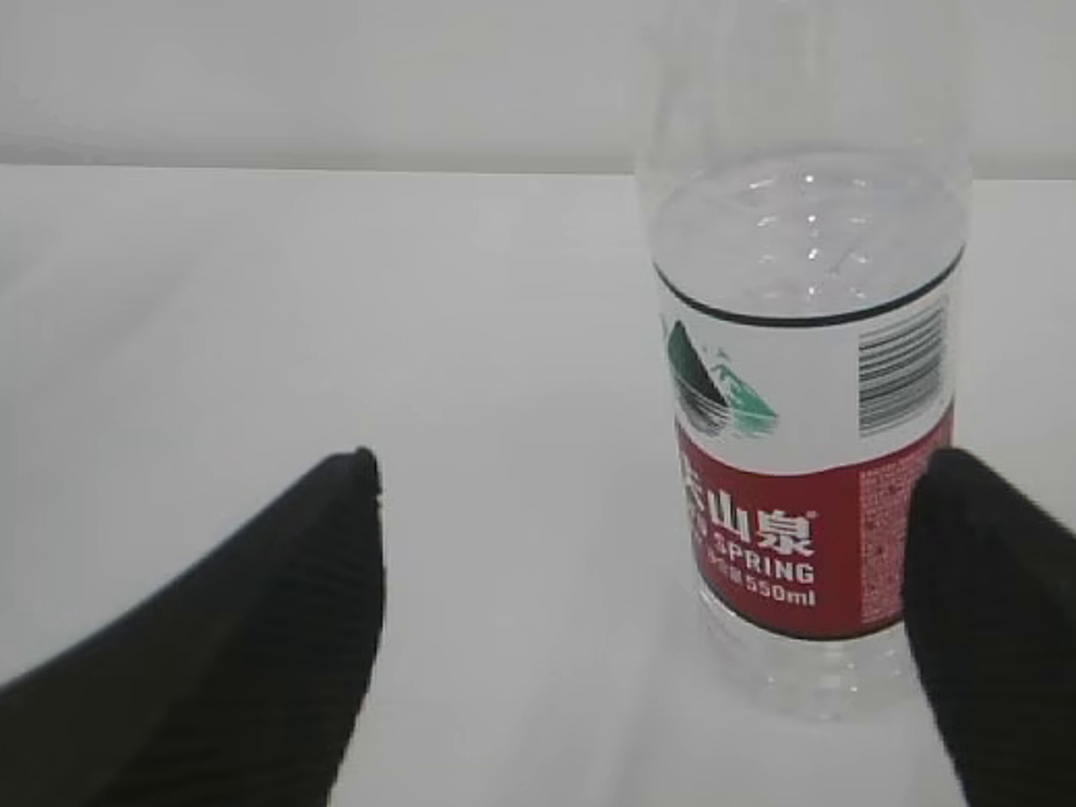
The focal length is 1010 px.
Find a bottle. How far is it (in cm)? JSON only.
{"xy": [803, 168], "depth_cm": 17.4}
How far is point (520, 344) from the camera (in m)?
0.39
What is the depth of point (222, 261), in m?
0.47
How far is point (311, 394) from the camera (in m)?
0.38
